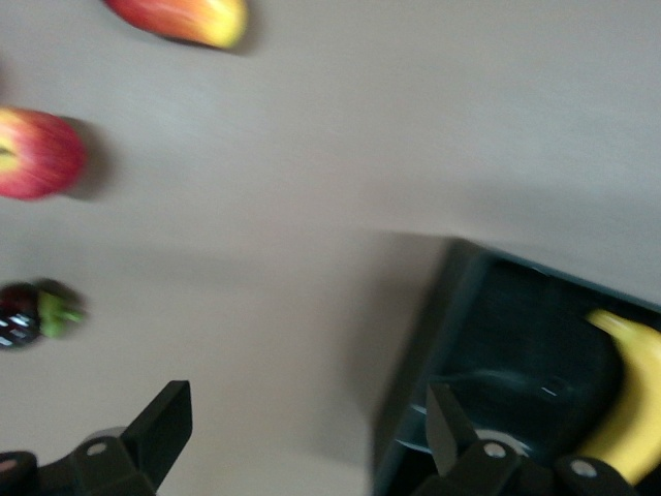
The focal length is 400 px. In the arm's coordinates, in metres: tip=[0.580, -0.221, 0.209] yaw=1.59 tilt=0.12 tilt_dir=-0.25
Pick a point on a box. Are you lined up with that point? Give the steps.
Box: pixel (465, 341)
Going straight down, the gripper lands at: (329, 273)
Error right in the picture: about 0.130 m
Error up in the picture: about -0.070 m
Picture right, in the arm's axes = (cos(yaw), sin(yaw)) = (cos(1.59), sin(1.59)) = (-0.019, 1.000)
Picture up, in the arm's axes = (-sin(yaw), cos(yaw)) = (-1.000, -0.019)
Move = error right * picture right + error up * picture up = 0.130 * (-0.019, 1.000) + (-0.070) * (-1.000, -0.019) = (0.068, 0.131) m
Goal = tip + move = (0.580, -0.221) + (0.068, 0.131) = (0.648, -0.090) m
Distance to move = sqrt(0.068^2 + 0.131^2) = 0.148 m
Lined up (within 0.02 m)? 0.148 >= 0.02, so no
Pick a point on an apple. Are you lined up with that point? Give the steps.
Apple: pixel (35, 151)
Going straight down, the gripper lands at: (329, 273)
Error right in the picture: about -0.216 m
Error up in the picture: about 0.112 m
Picture right, in the arm's axes = (cos(yaw), sin(yaw)) = (cos(1.59), sin(1.59)) = (-0.019, 1.000)
Picture up, in the arm's axes = (-sin(yaw), cos(yaw)) = (-1.000, -0.019)
Move = error right * picture right + error up * picture up = -0.216 * (-0.019, 1.000) + 0.112 * (-1.000, -0.019) = (-0.108, -0.218) m
Goal = tip + move = (0.580, -0.221) + (-0.108, -0.218) = (0.472, -0.439) m
Distance to move = sqrt((-0.108)^2 + (-0.218)^2) = 0.243 m
Lined up (within 0.02 m)? 0.243 >= 0.02, so no
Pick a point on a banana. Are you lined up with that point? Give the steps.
Banana: pixel (631, 403)
Going straight down, the gripper lands at: (329, 273)
Error right in the picture: about 0.281 m
Error up in the picture: about -0.123 m
Picture right, in the arm's axes = (cos(yaw), sin(yaw)) = (cos(1.59), sin(1.59)) = (-0.019, 1.000)
Picture up, in the arm's axes = (-sin(yaw), cos(yaw)) = (-1.000, -0.019)
Move = error right * picture right + error up * picture up = 0.281 * (-0.019, 1.000) + (-0.123) * (-1.000, -0.019) = (0.118, 0.283) m
Goal = tip + move = (0.580, -0.221) + (0.118, 0.283) = (0.698, 0.062) m
Distance to move = sqrt(0.118^2 + 0.283^2) = 0.307 m
Lined up (within 0.02 m)? 0.307 >= 0.02, so no
